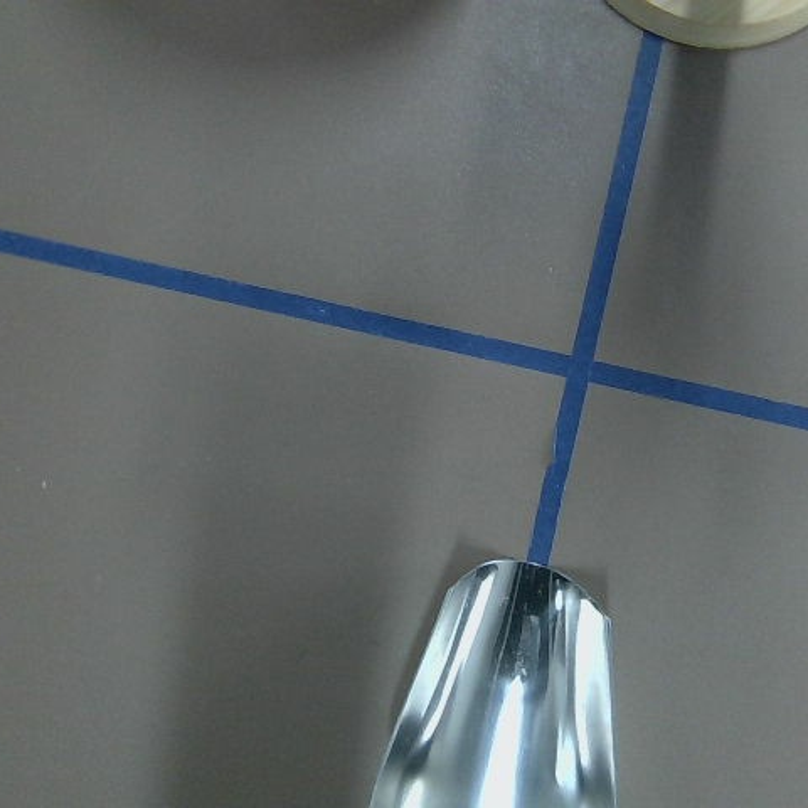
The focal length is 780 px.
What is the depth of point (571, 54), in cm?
35.5
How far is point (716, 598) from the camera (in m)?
0.345
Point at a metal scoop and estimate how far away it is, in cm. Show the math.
Pixel: (505, 722)
Edges: (413, 684), (610, 684)
Apparent size = 610 - 413 = 197 px
Real size ≈ 8.3 cm
Distance from the camera = focal length * real size / apparent size = 780 * 8.3 / 197 = 32.9 cm
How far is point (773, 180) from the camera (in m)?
0.355
